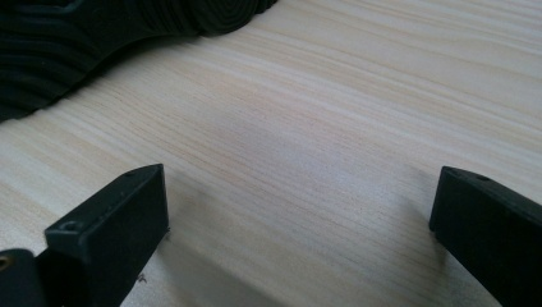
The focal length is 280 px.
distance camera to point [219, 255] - 9.5 cm
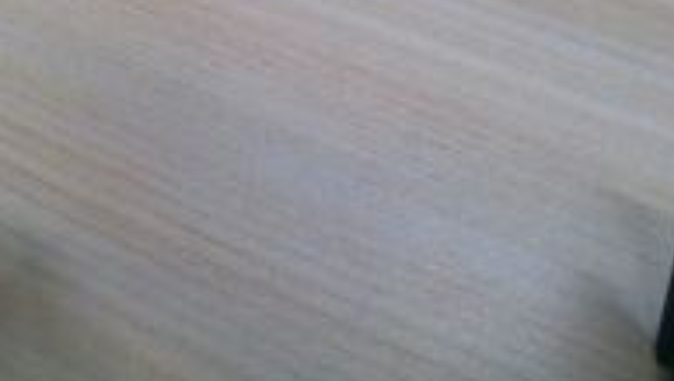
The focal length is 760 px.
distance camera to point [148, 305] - 10.0 cm
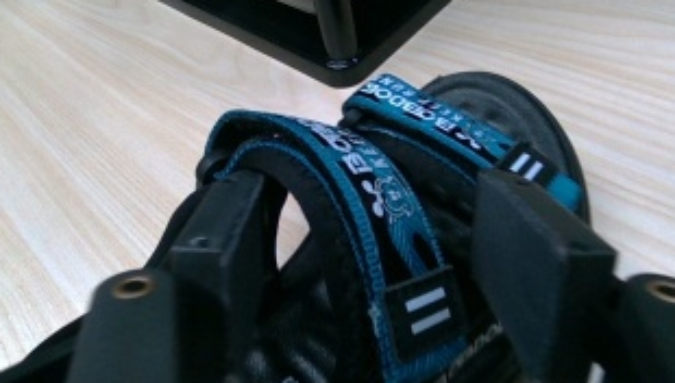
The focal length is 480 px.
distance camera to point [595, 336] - 6.8 cm
